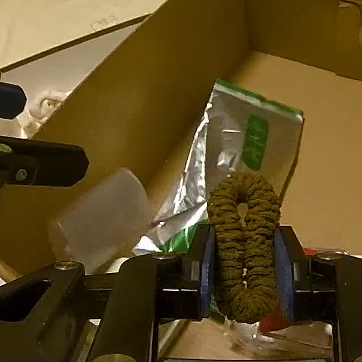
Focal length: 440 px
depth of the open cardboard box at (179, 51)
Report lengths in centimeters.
Depth: 35 cm.

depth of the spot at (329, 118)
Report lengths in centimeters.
Depth: 38 cm.

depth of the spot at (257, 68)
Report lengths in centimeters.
Depth: 44 cm.

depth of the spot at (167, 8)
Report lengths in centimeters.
Depth: 32 cm.

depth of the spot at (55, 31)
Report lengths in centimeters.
Depth: 109 cm.

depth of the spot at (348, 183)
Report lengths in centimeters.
Depth: 34 cm.

